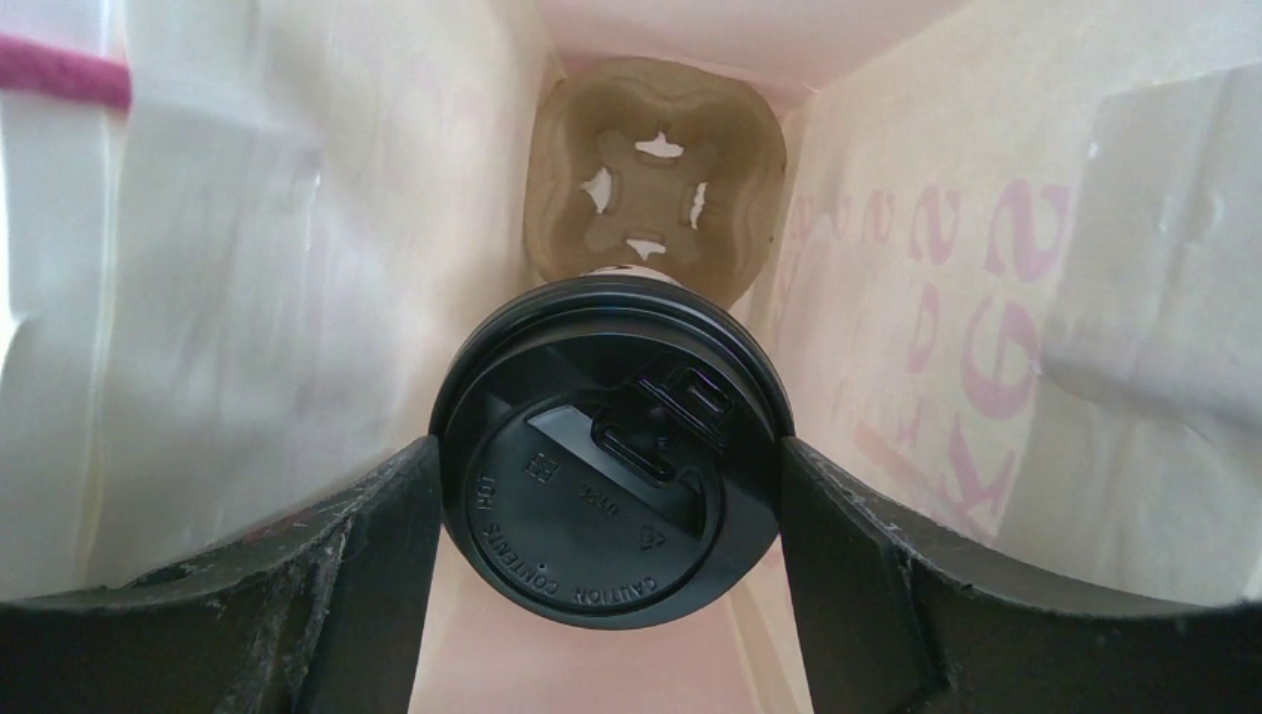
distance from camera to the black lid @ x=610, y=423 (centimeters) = 13.2
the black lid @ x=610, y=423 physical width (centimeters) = 7.3
